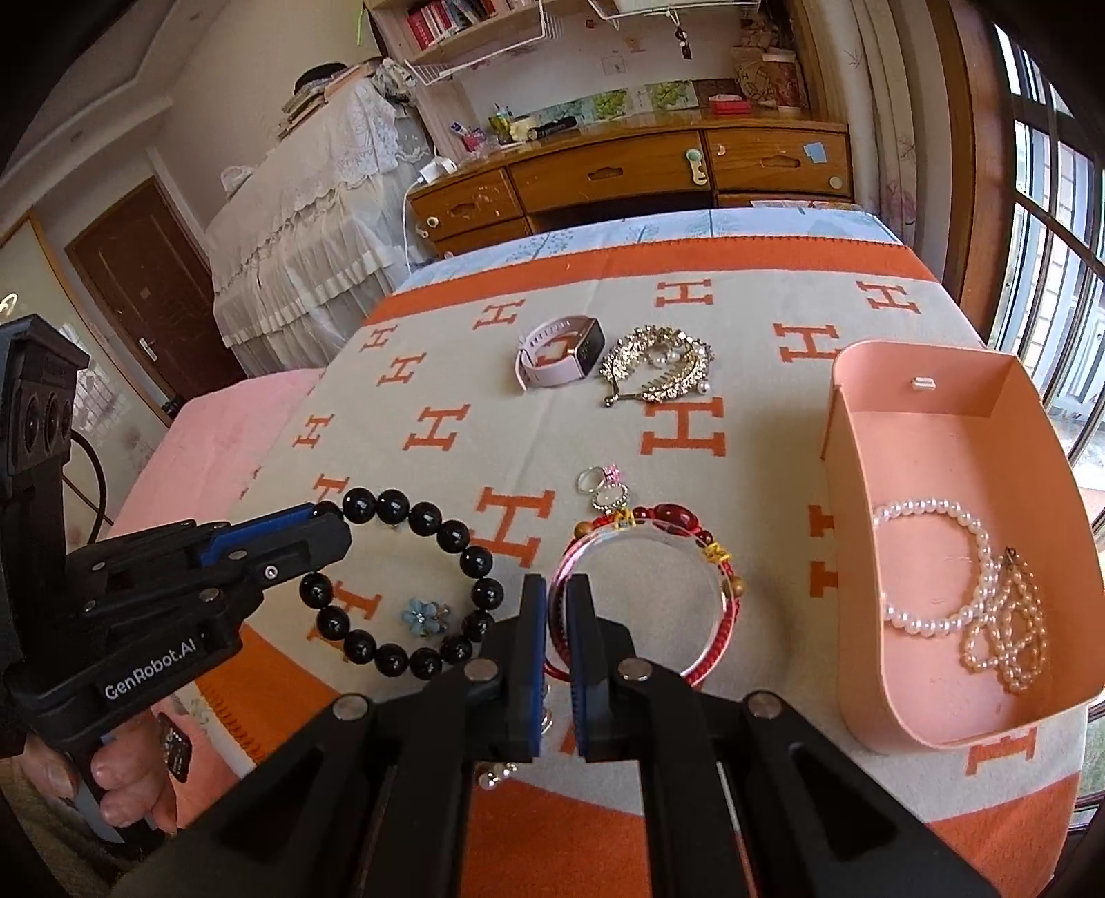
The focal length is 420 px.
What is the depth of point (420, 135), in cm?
102.0
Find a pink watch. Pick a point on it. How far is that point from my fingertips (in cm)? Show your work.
Where the fingertips would meet: pixel (557, 592), depth ≈ 12.9 cm
Pink watch: pixel (570, 354), depth ≈ 26.3 cm
Ahead = object depth - fingertip depth = 26.3 - 12.9 = 13.4 cm
Right of the fingertips ≈ 0.9 cm
Down from the fingertips ≈ -11.5 cm
Distance = √(ahead² + right² + down²) = √(13.4² + 0.9² + (-11.5)²) = 17.7 cm
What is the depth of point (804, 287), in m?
0.27
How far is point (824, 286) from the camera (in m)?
0.26
